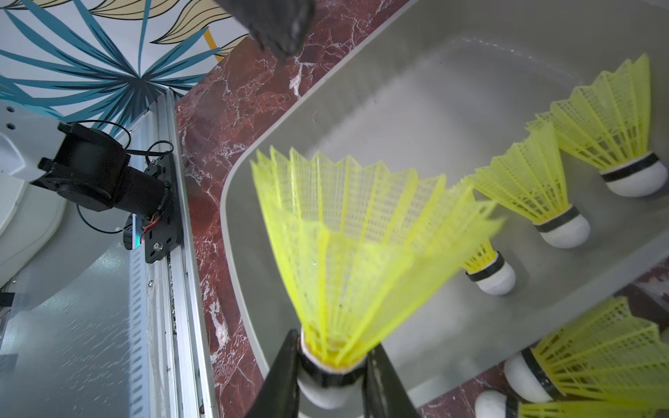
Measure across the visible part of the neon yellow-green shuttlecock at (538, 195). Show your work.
Actual span ≈ 7.6 cm
Endpoints: (507, 150), (573, 246)
Span in the image = √((573 - 507)² + (246 - 150)²) = 116 px
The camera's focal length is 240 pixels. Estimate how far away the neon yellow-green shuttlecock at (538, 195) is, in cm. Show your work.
Distance = focal length · actual span / span in the image = 240 · 7.6 / 116 = 15.7 cm
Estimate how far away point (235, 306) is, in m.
0.28
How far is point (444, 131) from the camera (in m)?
0.24
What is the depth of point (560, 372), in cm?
13.7
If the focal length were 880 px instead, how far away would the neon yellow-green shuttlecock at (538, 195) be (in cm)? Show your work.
Distance = focal length · actual span / span in the image = 880 · 7.6 / 116 = 57.7 cm
